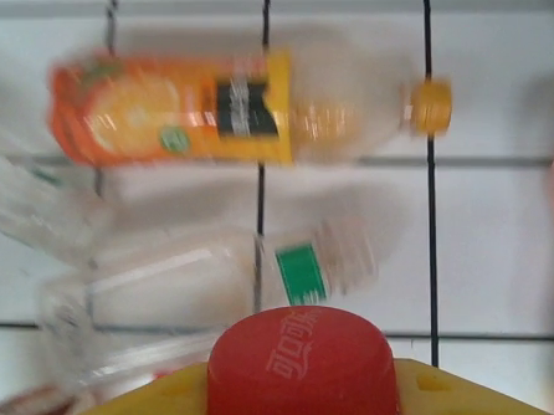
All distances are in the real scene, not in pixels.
The Euclidean distance from the spot at 360,225 to the spot at 411,399 measures 20 cm.
The spot at 411,399 appears at a camera distance of 8 cm.
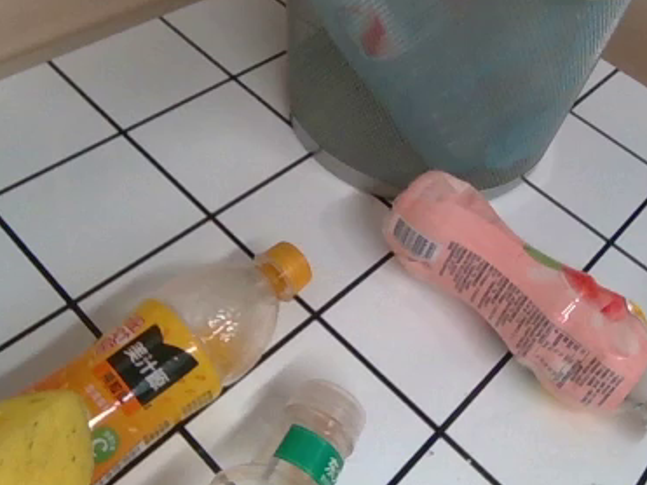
The Euclidean distance from the spot at 285,131 to the spot at 388,6 measures 17 cm.
The spot at 229,124 appears at a camera distance of 52 cm.
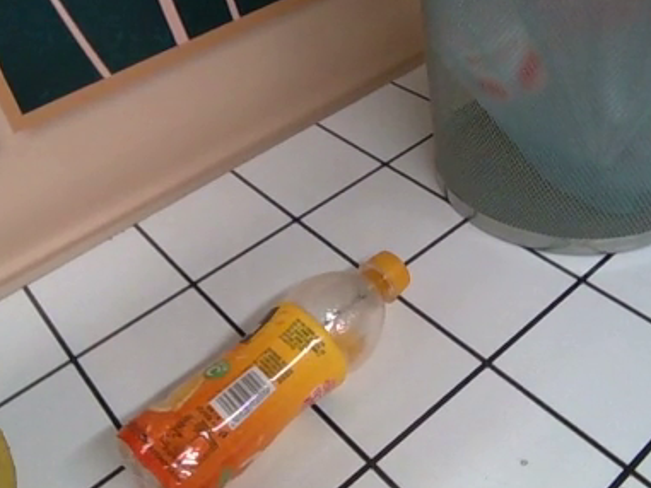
The Euclidean distance from the spot at 359,52 to the spot at 540,422 measures 44 cm.
The spot at 645,116 appears at a camera distance of 40 cm.
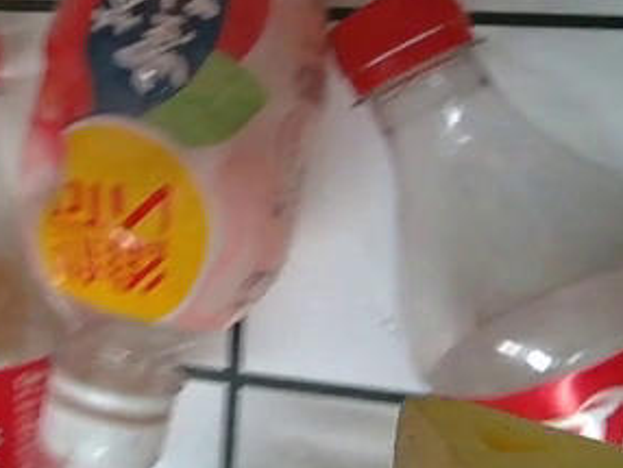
The Euclidean distance from the spot at 181,321 to the spot at 619,338 measures 8 cm.
The spot at 367,318 appears at a camera distance of 24 cm.
